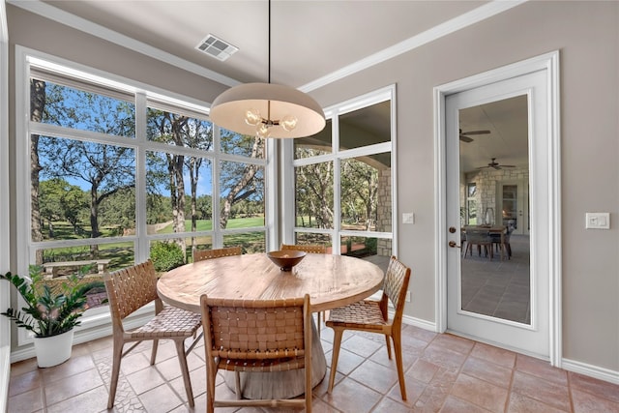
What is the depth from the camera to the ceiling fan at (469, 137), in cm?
260.2
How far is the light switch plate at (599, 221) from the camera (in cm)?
188.5
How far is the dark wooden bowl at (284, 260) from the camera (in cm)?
190.8
